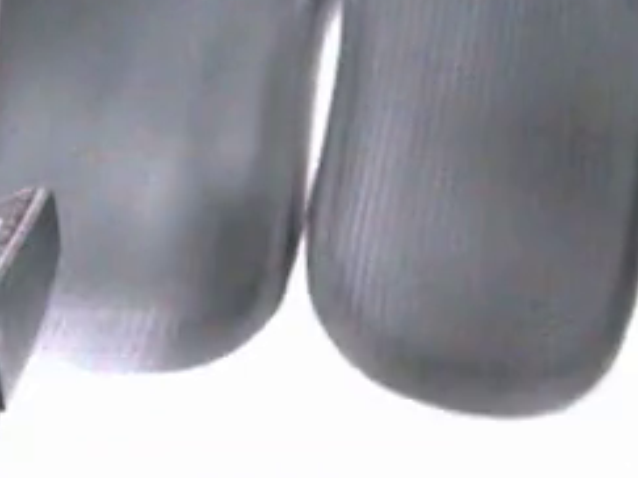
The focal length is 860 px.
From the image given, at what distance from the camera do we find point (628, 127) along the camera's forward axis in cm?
19.2

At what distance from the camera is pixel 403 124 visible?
19.3 cm

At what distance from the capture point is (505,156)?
19.0 centimetres

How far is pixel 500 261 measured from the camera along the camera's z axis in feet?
0.605

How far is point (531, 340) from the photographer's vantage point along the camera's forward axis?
180mm

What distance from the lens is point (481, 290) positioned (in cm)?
18.3

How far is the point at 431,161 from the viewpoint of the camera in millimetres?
190

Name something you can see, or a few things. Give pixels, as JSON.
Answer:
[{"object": "black slippers", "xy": [473, 119]}]

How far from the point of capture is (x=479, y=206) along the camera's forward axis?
0.614 feet
